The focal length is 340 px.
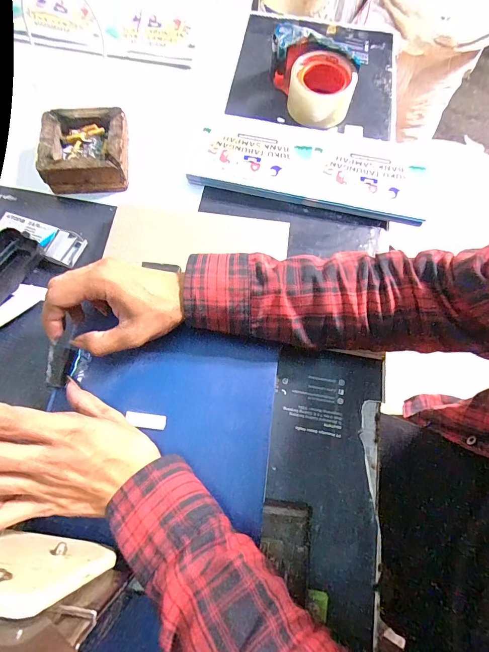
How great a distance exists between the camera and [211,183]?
43.2 centimetres

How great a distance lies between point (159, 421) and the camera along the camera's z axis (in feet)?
1.027

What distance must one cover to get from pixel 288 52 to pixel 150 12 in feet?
0.855

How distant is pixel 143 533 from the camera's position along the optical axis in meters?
0.233

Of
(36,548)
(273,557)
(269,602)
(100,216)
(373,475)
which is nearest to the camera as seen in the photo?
(269,602)

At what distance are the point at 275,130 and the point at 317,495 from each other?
17.61 inches

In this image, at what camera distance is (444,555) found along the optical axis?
35.9 centimetres

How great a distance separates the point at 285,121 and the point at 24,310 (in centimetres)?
41.6

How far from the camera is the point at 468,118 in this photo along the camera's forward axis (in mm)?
1701

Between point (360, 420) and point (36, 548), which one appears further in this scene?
point (360, 420)

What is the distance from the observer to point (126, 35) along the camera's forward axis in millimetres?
536

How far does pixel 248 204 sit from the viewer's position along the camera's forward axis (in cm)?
43.5

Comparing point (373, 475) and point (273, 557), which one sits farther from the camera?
point (373, 475)

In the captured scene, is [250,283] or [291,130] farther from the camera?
[291,130]

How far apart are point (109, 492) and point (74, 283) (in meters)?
0.164

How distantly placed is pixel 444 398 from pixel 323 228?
384 mm

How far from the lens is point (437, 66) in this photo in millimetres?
1024

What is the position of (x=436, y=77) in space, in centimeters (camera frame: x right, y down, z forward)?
(60.4, -78.1, 105.9)

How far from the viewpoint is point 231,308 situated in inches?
11.99

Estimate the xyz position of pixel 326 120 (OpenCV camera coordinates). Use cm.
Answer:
(11.6, -29.0, 47.7)

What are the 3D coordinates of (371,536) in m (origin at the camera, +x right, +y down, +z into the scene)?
(0.118, 0.195, 0.312)

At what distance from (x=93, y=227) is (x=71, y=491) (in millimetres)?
308

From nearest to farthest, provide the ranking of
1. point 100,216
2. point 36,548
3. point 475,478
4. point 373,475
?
point 36,548
point 373,475
point 475,478
point 100,216
